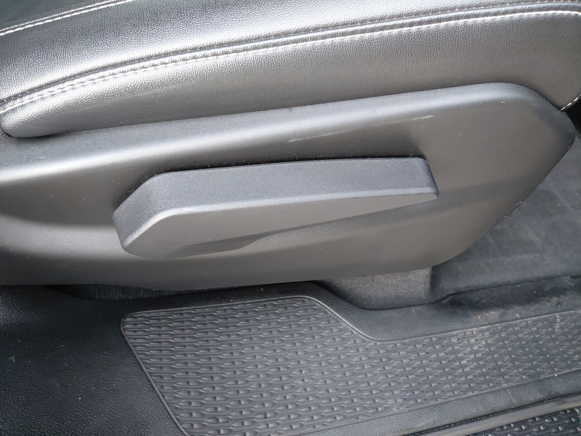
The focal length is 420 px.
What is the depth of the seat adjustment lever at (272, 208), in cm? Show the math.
Edges: (112, 221), (434, 179)
True size: about 22.3 cm
Apparent size = sqrt((434 - 112)^2 + (221 - 179)^2) = 325 px
Depth = focal length * true size / apparent size = 420 * 22.3 / 325 = 28.8 cm
